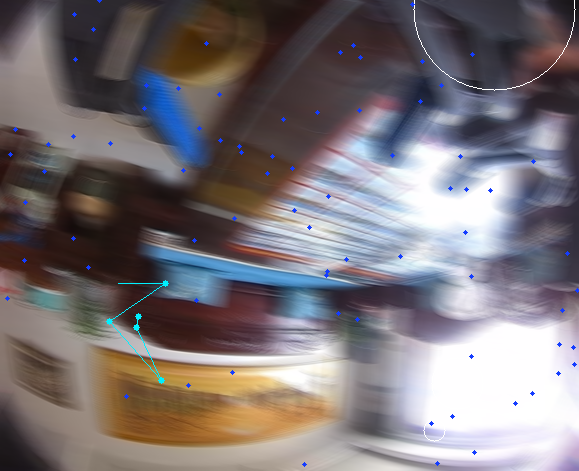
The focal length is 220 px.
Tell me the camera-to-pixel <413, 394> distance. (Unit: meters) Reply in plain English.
Pixel <413, 394> sits about 1.78 m away.
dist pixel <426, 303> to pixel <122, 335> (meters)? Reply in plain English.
About 2.85 m apart.
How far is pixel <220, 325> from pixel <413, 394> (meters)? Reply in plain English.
They're about 2.34 m apart.
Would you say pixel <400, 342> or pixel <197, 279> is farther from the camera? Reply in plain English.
Farther: pixel <400, 342>
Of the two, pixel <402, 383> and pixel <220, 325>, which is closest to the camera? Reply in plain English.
Pixel <220, 325>.
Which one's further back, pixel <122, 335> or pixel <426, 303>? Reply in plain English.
Pixel <426, 303>, I'd say.
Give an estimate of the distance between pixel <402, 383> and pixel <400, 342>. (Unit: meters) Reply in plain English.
Around 0.55 m, point to point.
